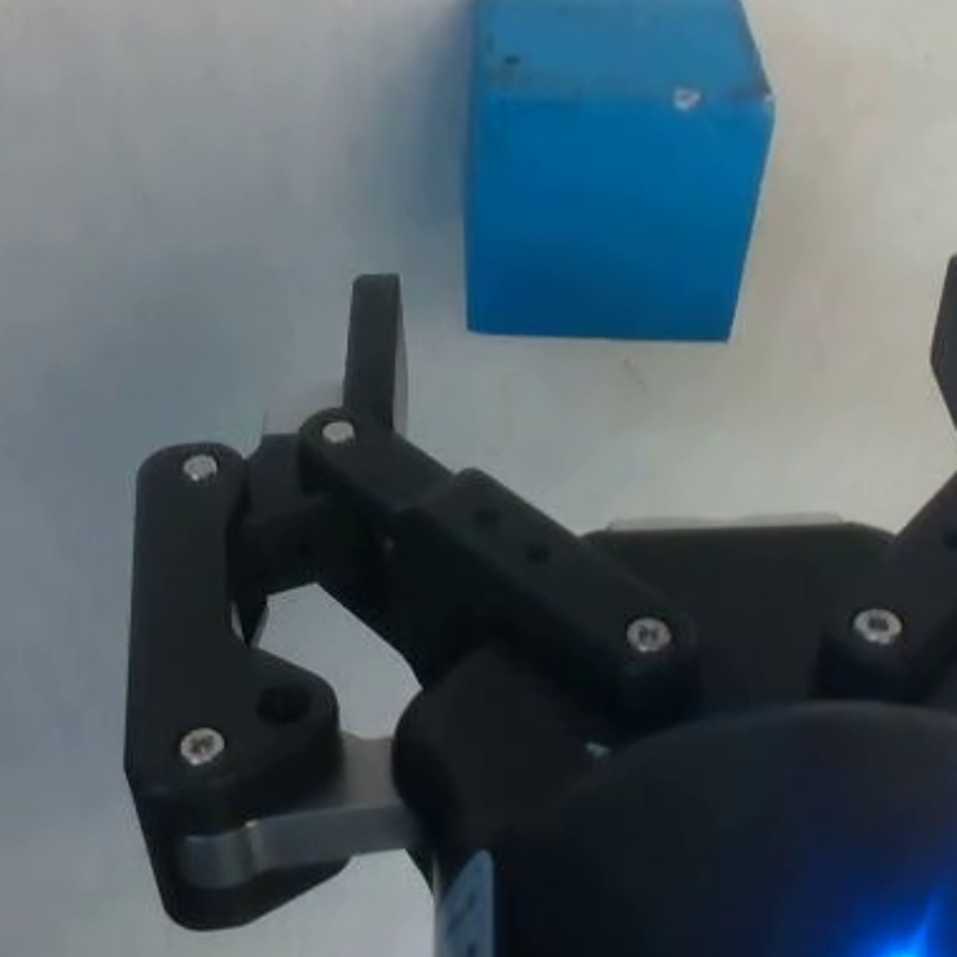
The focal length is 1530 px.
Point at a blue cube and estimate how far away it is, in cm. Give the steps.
Position in the image: (613, 157)
Edge pixels: (466, 155), (765, 165)
Size in the image = √((765 - 466)² + (165 - 155)²) = 299 px
Real size ≈ 5.2 cm
Depth = focal length · real size / size in the image = 1530 · 5.2 / 299 = 26.6 cm
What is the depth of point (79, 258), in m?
0.33
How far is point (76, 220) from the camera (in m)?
0.33
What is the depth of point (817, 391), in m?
0.36
